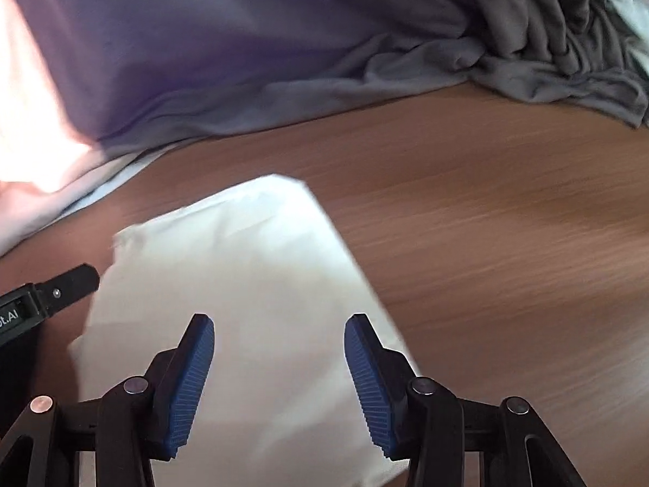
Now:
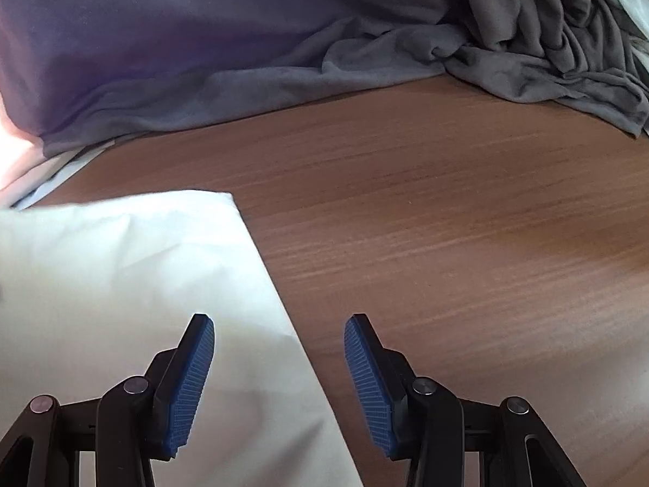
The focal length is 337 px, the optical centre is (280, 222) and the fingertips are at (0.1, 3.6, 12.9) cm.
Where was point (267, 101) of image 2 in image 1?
[318, 108]
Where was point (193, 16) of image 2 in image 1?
[254, 31]
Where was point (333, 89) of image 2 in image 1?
[375, 96]
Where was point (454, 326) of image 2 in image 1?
[489, 277]
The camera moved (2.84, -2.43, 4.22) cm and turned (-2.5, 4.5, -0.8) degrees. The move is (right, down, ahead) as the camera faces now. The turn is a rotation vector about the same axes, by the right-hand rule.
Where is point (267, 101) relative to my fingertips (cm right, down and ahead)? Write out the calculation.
Same point in image 1: (318, 108)
Lens distortion: too large to triangulate
Depth ≈ 30.4 cm
Right of the camera ≈ -1.2 cm
Down from the camera ≈ -11.4 cm
Offset = (right, down, depth) - fingertips = (-1.2, -11.4, 30.4) - (0.1, 3.6, 12.9) = (-1.3, -15.0, 17.5) cm
Between the fingers? no
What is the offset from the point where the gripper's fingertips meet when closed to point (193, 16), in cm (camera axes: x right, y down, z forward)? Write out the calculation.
Same point in image 1: (254, 31)
Lens distortion: too large to triangulate
Depth ≈ 24.6 cm
Right of the camera ≈ -7.5 cm
Down from the camera ≈ -18.0 cm
Offset = (right, down, depth) - fingertips = (-7.5, -18.0, 24.6) - (0.1, 3.6, 12.9) = (-7.6, -21.6, 11.7) cm
Between the fingers? no
